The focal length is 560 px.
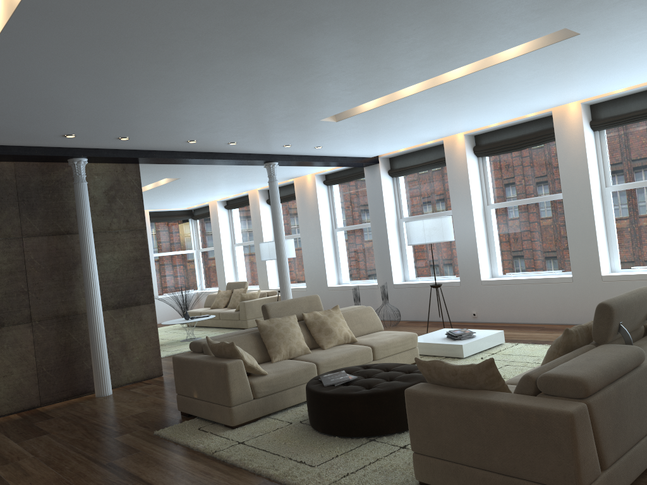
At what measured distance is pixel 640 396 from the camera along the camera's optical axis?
311 cm

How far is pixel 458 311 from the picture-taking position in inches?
363

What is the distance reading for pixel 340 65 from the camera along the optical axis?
4773 mm

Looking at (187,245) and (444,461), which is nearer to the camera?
(444,461)

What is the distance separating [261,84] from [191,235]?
451 inches

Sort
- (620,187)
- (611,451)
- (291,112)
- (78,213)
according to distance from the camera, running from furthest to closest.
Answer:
(620,187) → (78,213) → (291,112) → (611,451)

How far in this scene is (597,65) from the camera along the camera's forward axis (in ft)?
18.7

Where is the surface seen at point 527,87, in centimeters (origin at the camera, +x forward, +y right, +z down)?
(629, 229, -174)

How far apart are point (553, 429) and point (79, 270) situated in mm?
6019

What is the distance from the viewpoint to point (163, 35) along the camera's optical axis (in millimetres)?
3734

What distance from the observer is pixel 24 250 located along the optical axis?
6.59m

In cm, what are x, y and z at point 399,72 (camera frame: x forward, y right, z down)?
(518, 70, -157)

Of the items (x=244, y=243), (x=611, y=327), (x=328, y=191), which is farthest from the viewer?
(x=244, y=243)

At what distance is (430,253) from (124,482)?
23.1 feet

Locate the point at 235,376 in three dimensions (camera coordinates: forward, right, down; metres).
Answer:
(4.81, -0.75, 1.15)

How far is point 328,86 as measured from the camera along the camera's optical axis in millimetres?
5363

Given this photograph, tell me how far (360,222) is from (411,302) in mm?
2110

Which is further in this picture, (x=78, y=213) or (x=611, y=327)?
(x=78, y=213)

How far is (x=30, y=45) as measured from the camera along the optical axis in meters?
3.65

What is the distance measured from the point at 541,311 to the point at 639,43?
414 centimetres

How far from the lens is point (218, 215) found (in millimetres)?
14458

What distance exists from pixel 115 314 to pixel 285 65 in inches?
168
